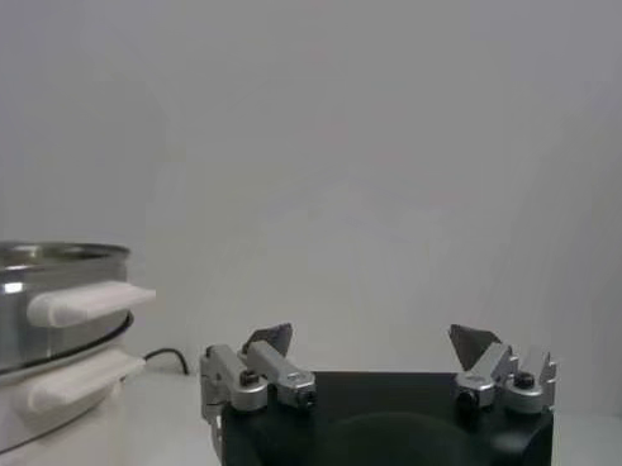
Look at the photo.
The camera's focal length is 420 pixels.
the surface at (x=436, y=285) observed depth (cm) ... 57.8
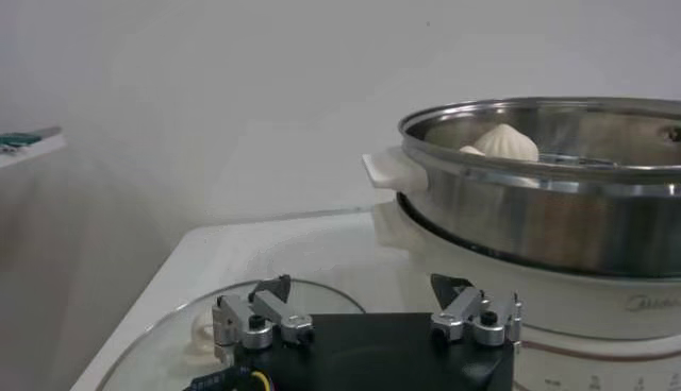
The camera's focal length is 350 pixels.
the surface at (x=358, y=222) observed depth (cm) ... 63.8
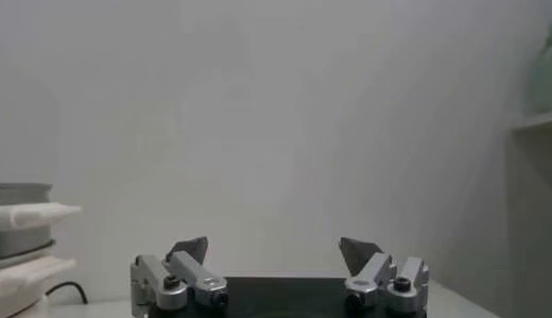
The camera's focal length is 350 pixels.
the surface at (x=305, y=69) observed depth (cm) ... 70.7
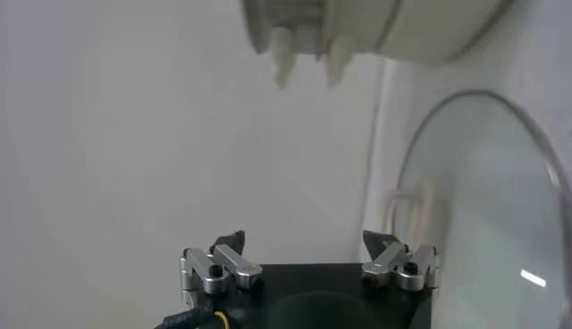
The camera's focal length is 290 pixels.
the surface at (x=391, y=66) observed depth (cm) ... 55.4
